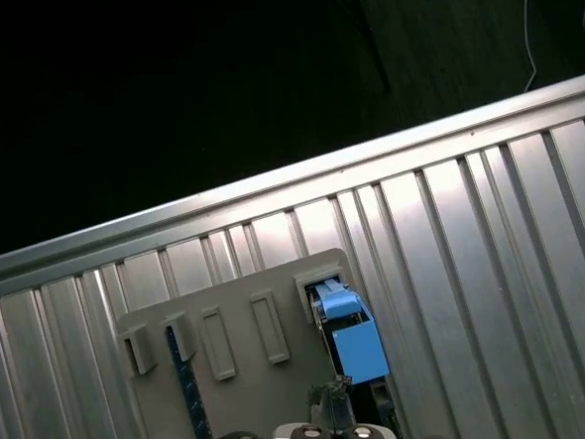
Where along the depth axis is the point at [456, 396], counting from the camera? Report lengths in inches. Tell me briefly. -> The point at [456, 396] has a depth from the camera of 13.3 in.
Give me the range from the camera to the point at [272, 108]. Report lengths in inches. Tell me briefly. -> Looking through the camera, the point at [272, 108] is about 43.6 in away.
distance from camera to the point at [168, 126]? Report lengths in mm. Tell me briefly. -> Measured from the camera, the point at [168, 126] is 1119 mm away.
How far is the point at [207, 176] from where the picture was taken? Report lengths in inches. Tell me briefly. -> The camera is separated from the point at [207, 176] by 43.3 in.
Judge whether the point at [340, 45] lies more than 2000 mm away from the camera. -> no
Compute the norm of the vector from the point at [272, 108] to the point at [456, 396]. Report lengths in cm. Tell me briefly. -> The distance separating the point at [272, 108] and the point at [456, 396] is roughly 92.1 cm.
